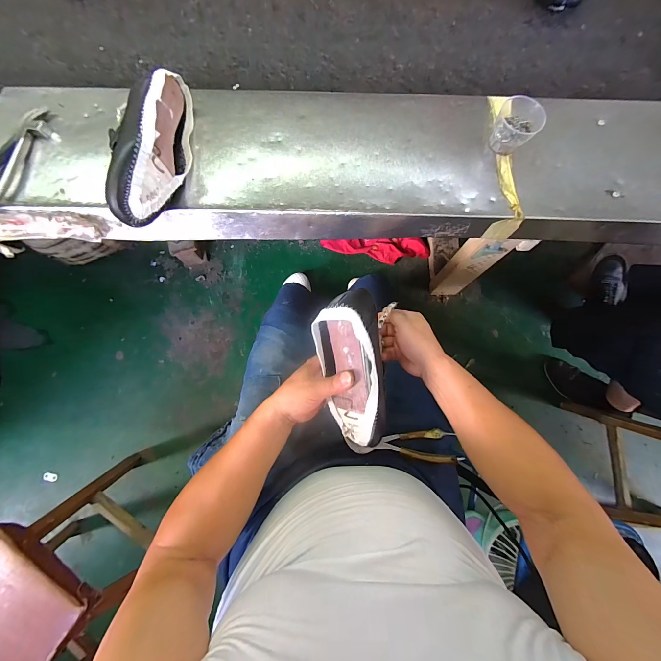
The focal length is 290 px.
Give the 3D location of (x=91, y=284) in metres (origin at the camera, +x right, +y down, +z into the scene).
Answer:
(-0.935, -0.181, 1.155)

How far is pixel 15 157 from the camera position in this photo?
45.5 cm

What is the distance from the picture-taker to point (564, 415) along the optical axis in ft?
3.397

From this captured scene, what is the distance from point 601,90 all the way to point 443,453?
2.337 ft

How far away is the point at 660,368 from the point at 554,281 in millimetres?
546

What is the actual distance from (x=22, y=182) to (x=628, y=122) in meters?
0.965

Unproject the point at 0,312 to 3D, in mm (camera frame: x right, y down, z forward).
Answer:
(-1210, -65, 1080)

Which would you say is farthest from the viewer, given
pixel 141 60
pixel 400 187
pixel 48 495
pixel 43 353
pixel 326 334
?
pixel 43 353

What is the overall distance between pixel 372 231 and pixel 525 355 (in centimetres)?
93.6

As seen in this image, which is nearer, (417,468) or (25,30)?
(417,468)

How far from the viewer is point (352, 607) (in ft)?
0.801

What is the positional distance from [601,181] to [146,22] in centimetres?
86.2

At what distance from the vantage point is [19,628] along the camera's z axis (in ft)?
1.625

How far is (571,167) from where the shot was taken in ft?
1.504

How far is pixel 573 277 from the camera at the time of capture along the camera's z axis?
3.508 feet

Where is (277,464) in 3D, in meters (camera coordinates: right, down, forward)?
(-0.083, 0.212, 0.466)

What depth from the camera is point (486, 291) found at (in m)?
1.229

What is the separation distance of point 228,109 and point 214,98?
31mm

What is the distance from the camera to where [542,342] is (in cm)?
107.7

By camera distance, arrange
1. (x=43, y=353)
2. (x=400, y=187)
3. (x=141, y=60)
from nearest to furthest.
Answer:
(x=400, y=187), (x=141, y=60), (x=43, y=353)

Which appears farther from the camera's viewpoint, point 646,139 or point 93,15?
point 93,15

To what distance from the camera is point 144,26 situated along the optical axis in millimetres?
566

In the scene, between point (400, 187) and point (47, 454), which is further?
point (47, 454)
